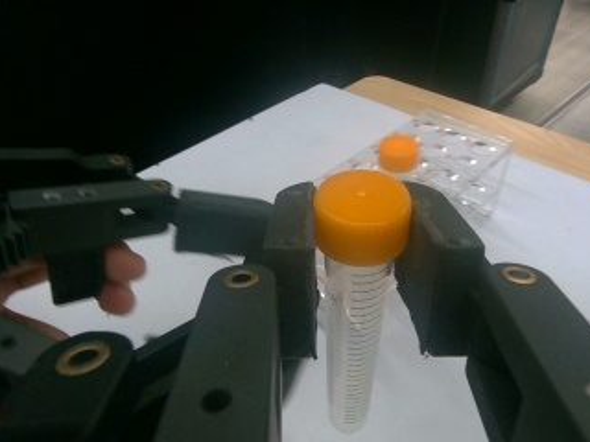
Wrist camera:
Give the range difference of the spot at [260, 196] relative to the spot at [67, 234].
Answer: Around 24.7 cm deeper.
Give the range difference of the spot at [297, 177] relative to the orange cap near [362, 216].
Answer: Around 31.1 cm deeper.
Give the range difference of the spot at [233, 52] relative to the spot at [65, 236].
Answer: Around 91.4 cm deeper.
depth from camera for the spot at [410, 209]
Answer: Close to 8.6 cm.
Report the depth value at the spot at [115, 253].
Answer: It's 14.6 cm away.
